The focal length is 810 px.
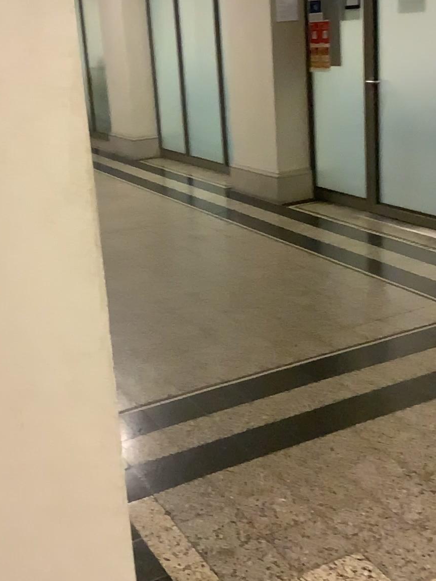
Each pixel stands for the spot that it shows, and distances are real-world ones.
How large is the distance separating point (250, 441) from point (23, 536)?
4.97 ft

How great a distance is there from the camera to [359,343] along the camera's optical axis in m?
3.86

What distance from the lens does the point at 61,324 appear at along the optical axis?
60.3 inches

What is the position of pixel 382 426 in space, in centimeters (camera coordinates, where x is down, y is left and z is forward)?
(51, -62, 308)

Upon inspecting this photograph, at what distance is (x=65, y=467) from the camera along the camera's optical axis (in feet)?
5.31

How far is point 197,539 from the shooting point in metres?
2.50

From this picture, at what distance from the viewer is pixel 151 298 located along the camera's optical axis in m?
4.70

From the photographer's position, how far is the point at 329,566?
7.67 ft

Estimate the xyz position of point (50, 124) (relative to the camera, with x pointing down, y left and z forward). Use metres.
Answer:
(-0.30, 0.30, 1.43)

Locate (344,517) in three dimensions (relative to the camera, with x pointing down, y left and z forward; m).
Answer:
(0.70, -0.39, 2.55)

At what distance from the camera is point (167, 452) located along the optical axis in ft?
9.87

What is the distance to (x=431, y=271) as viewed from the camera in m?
4.79

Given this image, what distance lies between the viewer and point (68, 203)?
4.84 feet

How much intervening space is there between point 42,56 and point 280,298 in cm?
328
